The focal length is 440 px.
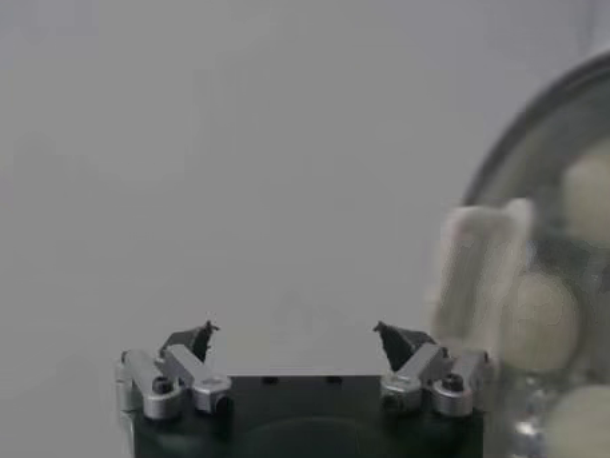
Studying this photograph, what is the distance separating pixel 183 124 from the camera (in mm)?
523

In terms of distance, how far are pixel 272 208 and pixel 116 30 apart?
11.24 inches

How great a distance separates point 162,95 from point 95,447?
1.397ft

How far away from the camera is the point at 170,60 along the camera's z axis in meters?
0.523

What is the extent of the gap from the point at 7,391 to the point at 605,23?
2.829 ft

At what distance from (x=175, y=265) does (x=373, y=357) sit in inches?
10.41

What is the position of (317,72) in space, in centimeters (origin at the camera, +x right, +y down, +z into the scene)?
(1.4, -19.4, 55.0)

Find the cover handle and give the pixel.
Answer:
[482,285]

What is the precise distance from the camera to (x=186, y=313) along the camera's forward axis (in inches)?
20.30

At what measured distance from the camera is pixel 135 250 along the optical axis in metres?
0.507

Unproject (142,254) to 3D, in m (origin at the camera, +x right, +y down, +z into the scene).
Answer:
(-0.194, 0.030, 0.509)

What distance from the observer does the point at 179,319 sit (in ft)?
1.687

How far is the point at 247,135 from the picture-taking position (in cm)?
53.5

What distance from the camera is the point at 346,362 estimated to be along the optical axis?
54.0cm

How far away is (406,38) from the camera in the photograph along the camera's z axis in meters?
0.565
